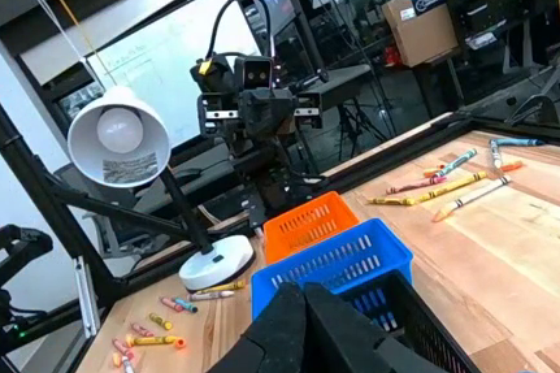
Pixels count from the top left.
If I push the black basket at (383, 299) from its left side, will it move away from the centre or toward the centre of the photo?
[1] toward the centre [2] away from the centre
[2]
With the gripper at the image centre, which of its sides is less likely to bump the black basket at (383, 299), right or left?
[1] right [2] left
[2]
